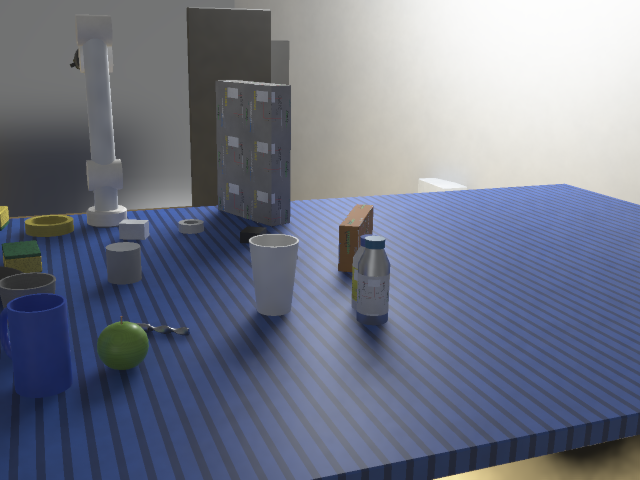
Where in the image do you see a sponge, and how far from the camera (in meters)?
[22, 256], 1.293 meters

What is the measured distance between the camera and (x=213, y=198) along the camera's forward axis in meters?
3.161

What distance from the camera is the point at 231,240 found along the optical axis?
154.3cm

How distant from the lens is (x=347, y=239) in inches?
52.46

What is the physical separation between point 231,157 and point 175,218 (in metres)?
0.194

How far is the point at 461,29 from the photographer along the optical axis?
4.217 m

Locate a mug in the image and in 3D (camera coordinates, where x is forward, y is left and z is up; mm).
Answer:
(38, 344), at (848, 324, -120)

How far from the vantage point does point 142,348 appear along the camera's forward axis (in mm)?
927

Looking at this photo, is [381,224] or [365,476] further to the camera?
[381,224]

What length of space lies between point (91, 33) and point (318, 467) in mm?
1175

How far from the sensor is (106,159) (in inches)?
63.25

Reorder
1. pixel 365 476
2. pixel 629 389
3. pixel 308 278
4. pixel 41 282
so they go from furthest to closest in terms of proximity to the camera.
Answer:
pixel 308 278 → pixel 41 282 → pixel 629 389 → pixel 365 476

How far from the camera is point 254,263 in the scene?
1116 millimetres

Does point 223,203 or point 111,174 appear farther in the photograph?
point 223,203

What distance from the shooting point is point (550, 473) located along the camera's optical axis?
237.8 centimetres

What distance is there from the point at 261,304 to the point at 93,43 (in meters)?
0.792

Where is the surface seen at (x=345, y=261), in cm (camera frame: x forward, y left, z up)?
(134.4, -4.7, -3.9)

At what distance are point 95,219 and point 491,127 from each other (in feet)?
9.750

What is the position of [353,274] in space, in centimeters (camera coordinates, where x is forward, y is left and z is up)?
(115.6, -5.3, -5.4)
